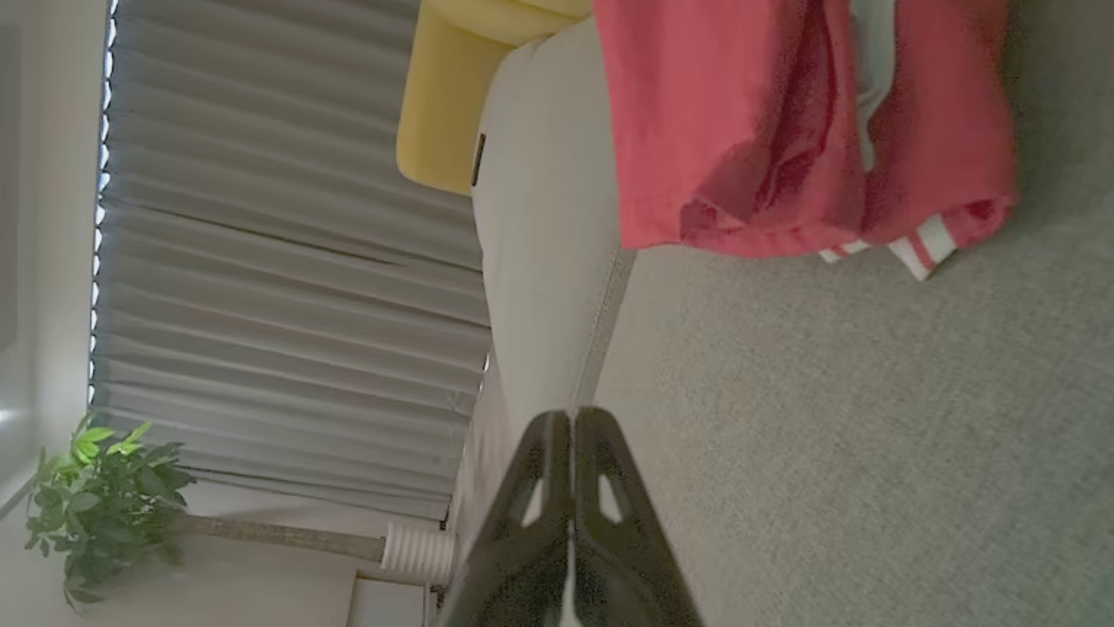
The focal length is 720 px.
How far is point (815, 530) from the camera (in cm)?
19.7
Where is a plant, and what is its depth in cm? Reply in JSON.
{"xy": [106, 504], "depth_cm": 320.2}
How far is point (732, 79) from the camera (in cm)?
17.5
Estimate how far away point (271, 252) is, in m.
3.758
